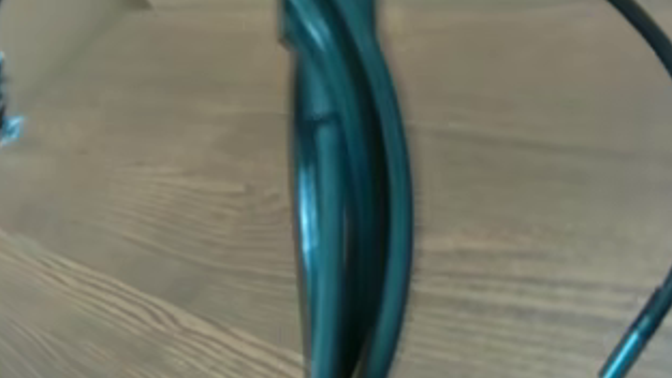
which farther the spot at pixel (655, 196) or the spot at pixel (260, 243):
The spot at pixel (260, 243)
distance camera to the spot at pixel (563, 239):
43.1 cm
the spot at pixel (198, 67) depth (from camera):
78.7 cm
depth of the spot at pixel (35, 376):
53.6 cm
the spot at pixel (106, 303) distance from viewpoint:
56.2 cm
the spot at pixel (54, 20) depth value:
94.4 cm
